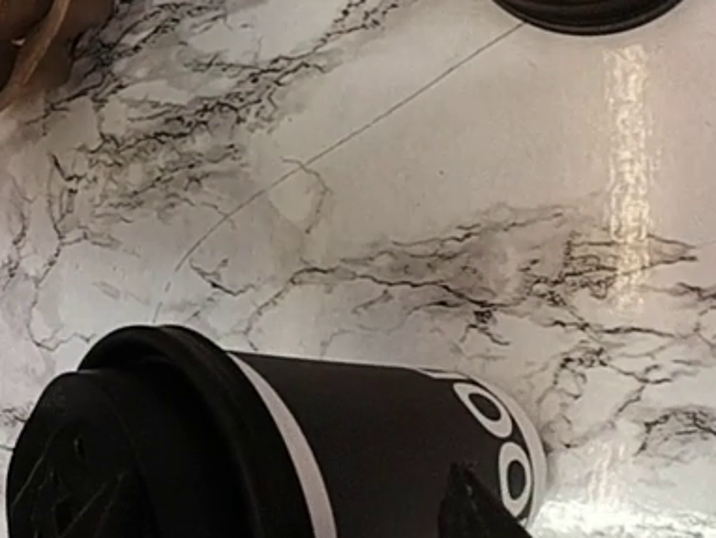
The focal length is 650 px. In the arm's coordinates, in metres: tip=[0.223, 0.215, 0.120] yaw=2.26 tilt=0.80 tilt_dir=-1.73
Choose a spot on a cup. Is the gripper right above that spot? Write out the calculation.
Cup: pixel (338, 486)
Spot straight below the gripper: (291, 507)
Gap right in the image ≈ 0.001 m
Gap up in the image ≈ 0.000 m
Image right, in the arm's axes = (cos(yaw), sin(yaw)) = (cos(2.26), sin(2.26)) = (-0.636, 0.772)
Image up, in the arm's axes = (-sin(yaw), cos(yaw)) = (-0.772, -0.636)
Move = gap right × image right + gap up × image up = 0.001 × (-0.636, 0.772) + 0.000 × (-0.772, -0.636) = (-0.001, 0.001) m
Goal = tip + move = (0.223, 0.215) + (-0.001, 0.001) = (0.222, 0.216) m
Length of the move = √((-0.001)² + 0.001²) = 0.001 m
Lined up (within 0.02 m)? 0.001 < 0.02, so yes
